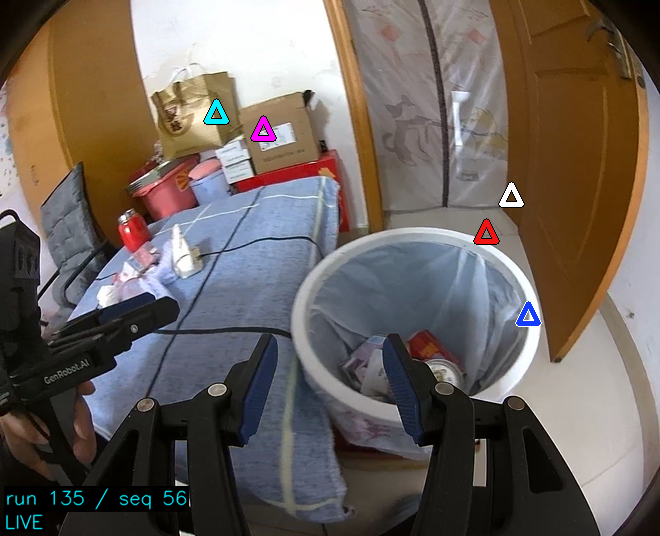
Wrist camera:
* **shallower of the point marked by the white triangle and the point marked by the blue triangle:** point marked by the blue triangle
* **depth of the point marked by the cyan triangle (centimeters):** 70.4
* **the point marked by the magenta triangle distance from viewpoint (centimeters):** 75.6
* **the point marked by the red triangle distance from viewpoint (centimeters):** 111.9
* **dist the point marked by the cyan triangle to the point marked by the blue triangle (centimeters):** 100.9
